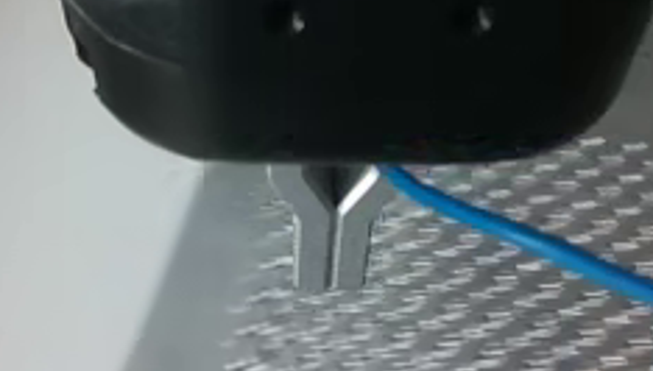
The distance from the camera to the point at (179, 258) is 44.8 centimeters.
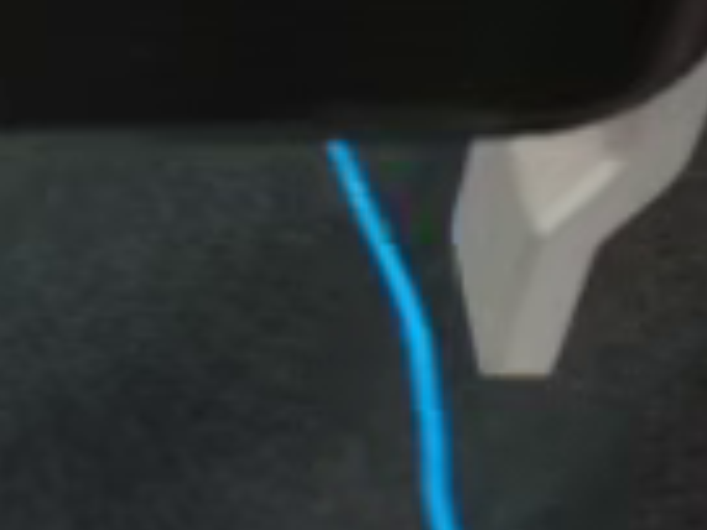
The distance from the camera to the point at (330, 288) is 90.4 centimeters.
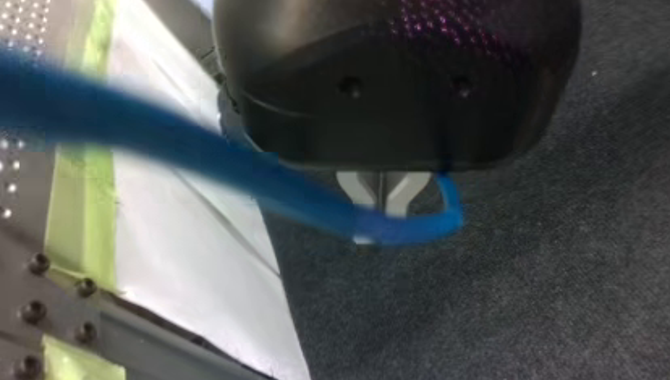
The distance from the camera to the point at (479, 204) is 59.6 centimeters.
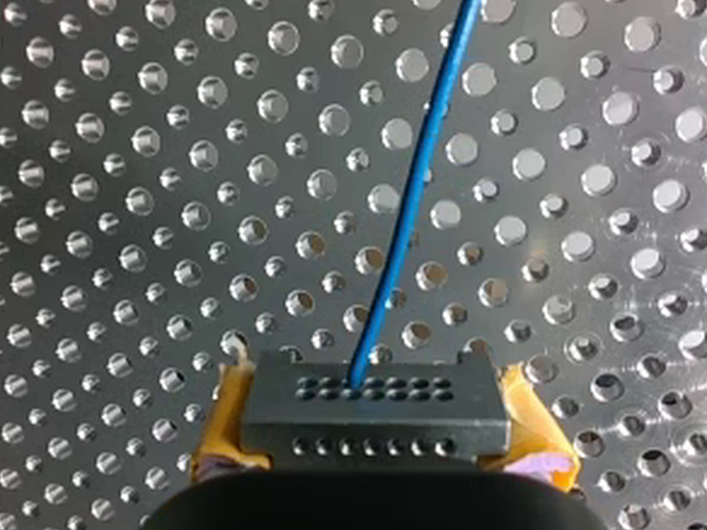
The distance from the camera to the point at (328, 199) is 23.1 centimeters.
